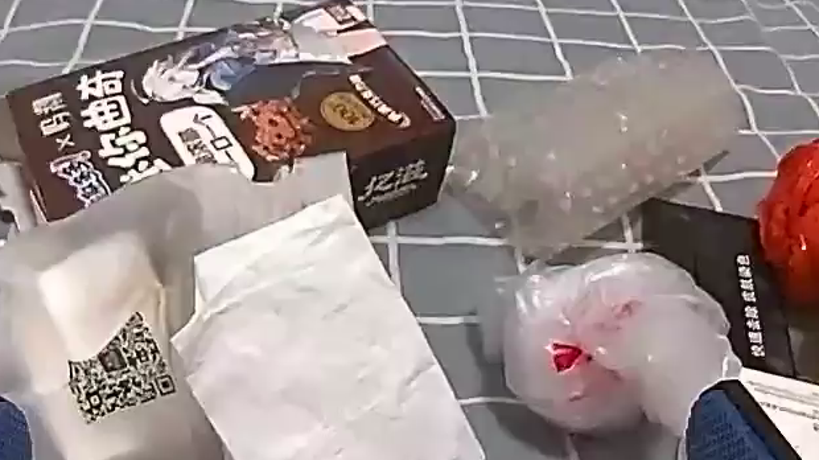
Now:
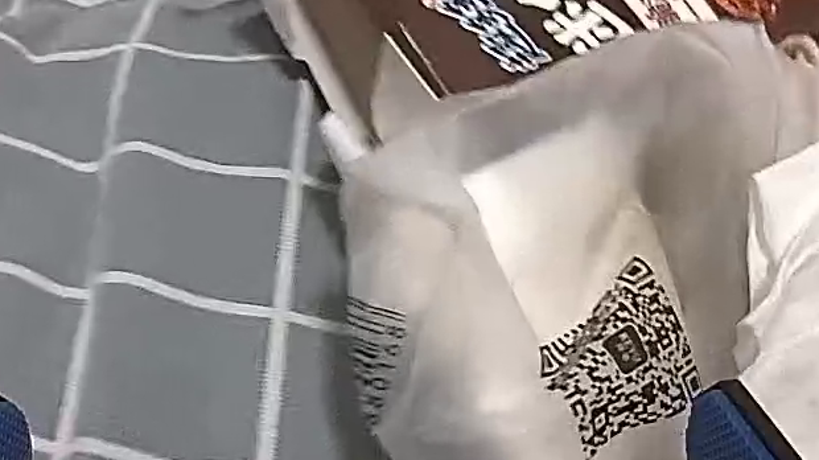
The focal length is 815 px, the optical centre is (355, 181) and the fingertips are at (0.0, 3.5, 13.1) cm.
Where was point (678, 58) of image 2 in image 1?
[166, 192]
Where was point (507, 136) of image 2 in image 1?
[67, 247]
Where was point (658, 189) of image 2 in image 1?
[163, 271]
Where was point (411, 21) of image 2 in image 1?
[41, 182]
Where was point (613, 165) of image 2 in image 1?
[131, 259]
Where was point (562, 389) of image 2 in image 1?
[73, 382]
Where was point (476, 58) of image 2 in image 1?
[71, 203]
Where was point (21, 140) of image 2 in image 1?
out of view
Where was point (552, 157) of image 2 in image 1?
[93, 258]
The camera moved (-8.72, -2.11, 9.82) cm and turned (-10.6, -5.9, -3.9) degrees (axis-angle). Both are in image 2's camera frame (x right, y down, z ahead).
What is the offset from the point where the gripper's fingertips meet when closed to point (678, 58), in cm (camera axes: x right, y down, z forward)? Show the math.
Same point in image 1: (166, 192)
Lens distortion: large, but it has little effect on this depth
Without the rotation = (166, 192) rotated by (10.6, 5.9, 3.9) degrees = (255, 31)
Parallax in x = 255 - 678 = -423 px
Pixels from centre = 255 - 355 = -100 px
Depth = (focal length * move right - pixels from centre * move ahead) / parallax = (815 * (-8.72) - (-100) * 9.82) / (-423) = (-7106.8 - (-982)) / (-423) = -6124.8 / (-423) = 14.5 cm
Right of the camera: about 6.1 cm
Down from the camera: about -2.3 cm
Offset = (right, down, depth) - fingertips = (6.1, -2.3, 14.5) - (0.0, 3.5, 13.1) = (6.1, -5.8, 1.4) cm
Is that point where the fingertips would close? no
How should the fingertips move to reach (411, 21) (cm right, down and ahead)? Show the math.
Same point in image 1: (41, 182)
Lens distortion: too large to triangulate
Estimated depth: about 16.2 cm
Right of the camera = (x - centre x) * depth / focal length = (411 - 355) * 16.2 / 815 = 1.1 cm
Down from the camera = (y - centre y) * depth / focal length = (21 - 181) * 16.2 / 815 = -3.2 cm
Offset = (right, down, depth) - fingertips = (1.1, -3.2, 16.2) - (0.0, 3.5, 13.1) = (1.1, -6.7, 3.1) cm
Is that point where the fingertips would close? no
